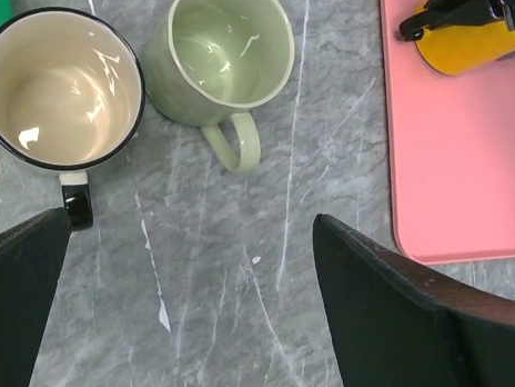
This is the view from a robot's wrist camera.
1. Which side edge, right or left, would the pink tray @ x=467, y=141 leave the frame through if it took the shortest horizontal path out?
right
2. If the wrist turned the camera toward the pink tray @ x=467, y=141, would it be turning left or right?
right
